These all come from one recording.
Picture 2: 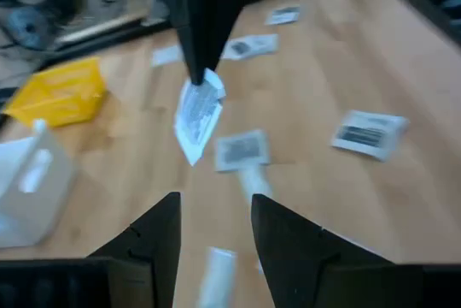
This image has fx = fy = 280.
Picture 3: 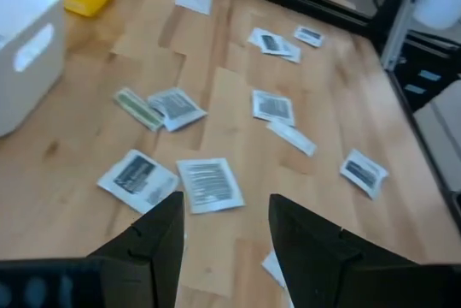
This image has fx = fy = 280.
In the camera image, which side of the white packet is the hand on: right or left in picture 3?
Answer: Right
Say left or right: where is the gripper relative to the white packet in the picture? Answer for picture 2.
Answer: Left
